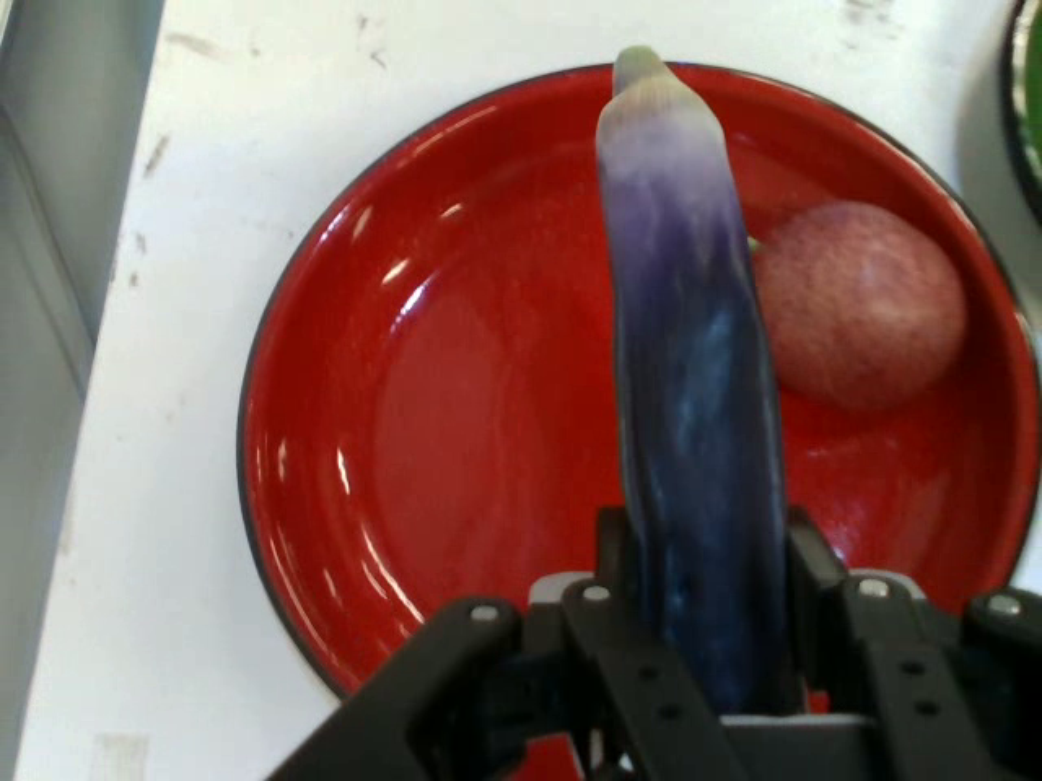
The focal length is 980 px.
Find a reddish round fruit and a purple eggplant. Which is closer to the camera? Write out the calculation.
Reddish round fruit: at (855, 300), depth ≈ 28.3 cm
Purple eggplant: at (692, 392), depth ≈ 15.5 cm
Compare the depths: 15.5 < 28.3
Answer: purple eggplant
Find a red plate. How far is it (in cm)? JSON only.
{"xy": [425, 441], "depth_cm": 34.5}
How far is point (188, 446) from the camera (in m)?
0.361
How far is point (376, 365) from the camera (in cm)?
35.4
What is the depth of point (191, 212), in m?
0.393
